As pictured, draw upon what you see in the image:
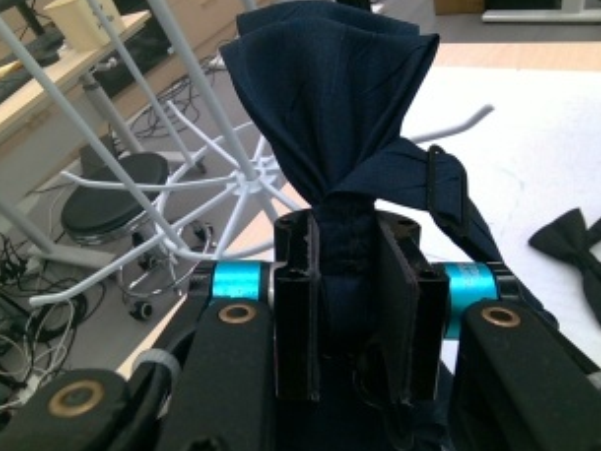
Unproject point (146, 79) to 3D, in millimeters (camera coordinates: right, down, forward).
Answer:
(-932, -885, 2592)

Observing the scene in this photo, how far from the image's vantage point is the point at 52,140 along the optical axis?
66.25 inches

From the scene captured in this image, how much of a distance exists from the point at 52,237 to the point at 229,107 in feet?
3.44

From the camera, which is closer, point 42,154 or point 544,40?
point 42,154

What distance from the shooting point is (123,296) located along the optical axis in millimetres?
1419

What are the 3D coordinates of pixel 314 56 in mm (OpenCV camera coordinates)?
(3, -33, 84)

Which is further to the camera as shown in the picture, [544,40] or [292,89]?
[544,40]

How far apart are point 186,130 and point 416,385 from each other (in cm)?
228.8

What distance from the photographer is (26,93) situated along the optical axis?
122.5 centimetres

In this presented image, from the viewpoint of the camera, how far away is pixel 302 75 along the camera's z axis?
0.09 meters

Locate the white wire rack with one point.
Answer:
[180, 176]

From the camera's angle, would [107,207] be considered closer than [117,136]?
Yes

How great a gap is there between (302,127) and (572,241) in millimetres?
333

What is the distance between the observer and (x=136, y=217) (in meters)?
1.05

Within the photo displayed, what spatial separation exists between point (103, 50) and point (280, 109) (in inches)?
58.28

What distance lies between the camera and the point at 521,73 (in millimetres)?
539

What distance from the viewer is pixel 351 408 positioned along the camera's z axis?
89 millimetres

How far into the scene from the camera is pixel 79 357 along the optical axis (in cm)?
135.1

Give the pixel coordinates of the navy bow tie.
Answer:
[332, 109]
